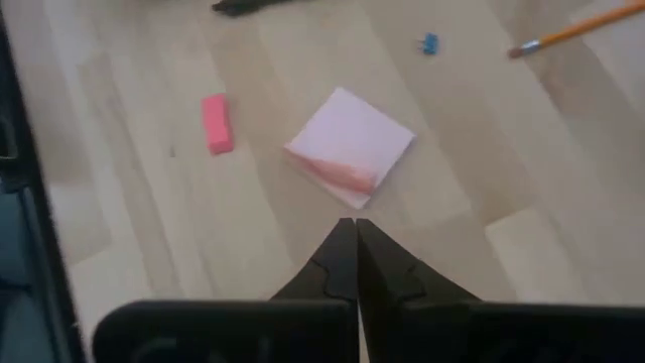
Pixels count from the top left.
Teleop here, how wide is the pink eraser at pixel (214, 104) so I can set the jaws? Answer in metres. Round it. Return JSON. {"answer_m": 0.02}
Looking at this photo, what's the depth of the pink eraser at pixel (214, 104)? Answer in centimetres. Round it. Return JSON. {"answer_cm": 28}
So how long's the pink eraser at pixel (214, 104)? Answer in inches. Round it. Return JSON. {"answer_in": 2}
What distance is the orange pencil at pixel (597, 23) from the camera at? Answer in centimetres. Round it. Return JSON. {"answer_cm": 26}
